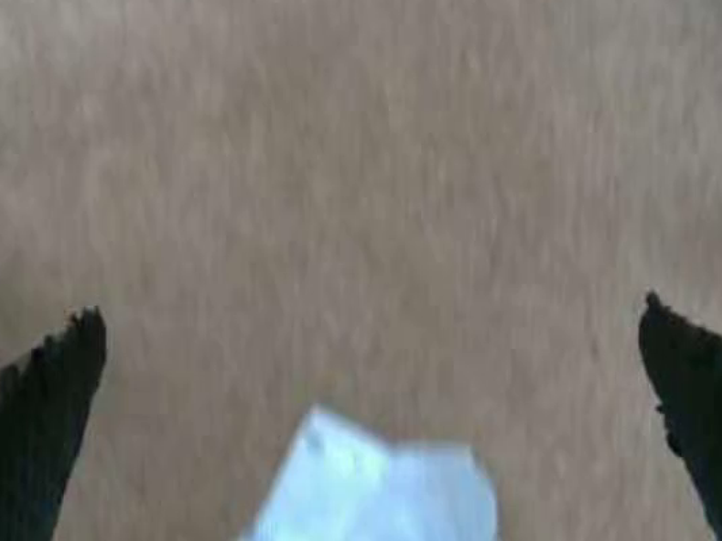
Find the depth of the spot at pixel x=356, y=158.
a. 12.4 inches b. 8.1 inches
a
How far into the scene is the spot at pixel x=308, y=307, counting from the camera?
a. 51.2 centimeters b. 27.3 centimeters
b
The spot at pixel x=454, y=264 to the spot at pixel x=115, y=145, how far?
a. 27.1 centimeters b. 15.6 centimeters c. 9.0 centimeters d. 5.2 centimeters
b
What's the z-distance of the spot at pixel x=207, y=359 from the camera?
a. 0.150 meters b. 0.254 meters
b
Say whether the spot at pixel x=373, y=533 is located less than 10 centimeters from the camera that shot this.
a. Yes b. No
b
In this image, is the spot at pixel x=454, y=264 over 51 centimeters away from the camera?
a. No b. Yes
a
